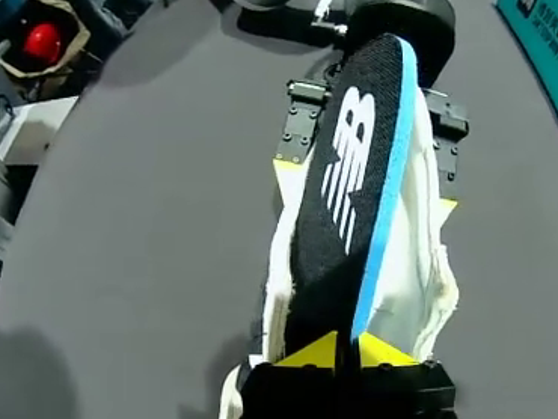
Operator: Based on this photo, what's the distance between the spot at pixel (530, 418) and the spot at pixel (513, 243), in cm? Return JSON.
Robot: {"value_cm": 15.0}
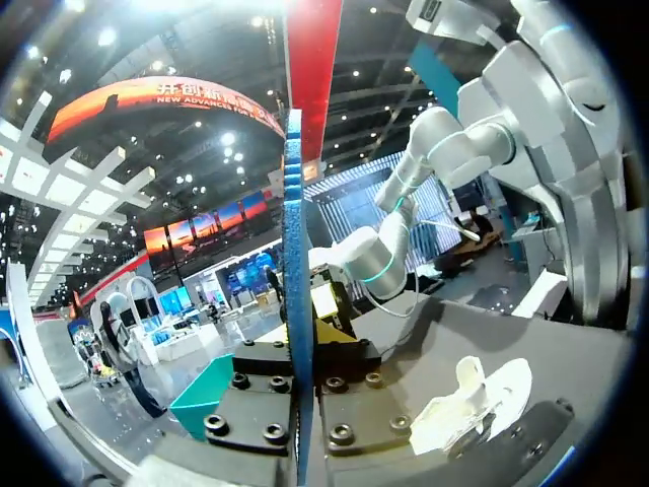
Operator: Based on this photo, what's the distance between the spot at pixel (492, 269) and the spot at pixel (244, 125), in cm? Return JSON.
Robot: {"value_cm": 577.4}
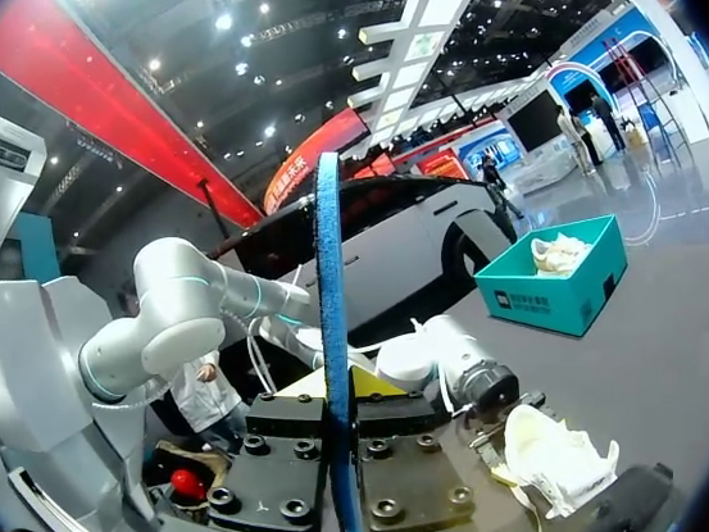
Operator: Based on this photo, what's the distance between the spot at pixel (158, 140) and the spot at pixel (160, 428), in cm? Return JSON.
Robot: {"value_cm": 510.9}
